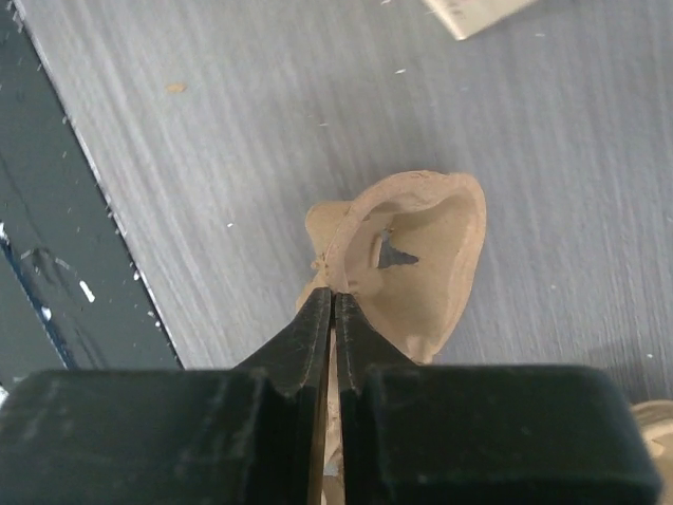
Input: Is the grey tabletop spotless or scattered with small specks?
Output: Scattered with small specks
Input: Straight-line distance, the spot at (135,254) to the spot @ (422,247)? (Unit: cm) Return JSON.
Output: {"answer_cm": 15.8}
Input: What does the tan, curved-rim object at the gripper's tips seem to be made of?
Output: Molded pulp or cardboard
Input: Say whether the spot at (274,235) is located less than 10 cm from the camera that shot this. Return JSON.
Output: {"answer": false}
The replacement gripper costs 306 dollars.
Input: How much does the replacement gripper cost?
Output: 306 dollars
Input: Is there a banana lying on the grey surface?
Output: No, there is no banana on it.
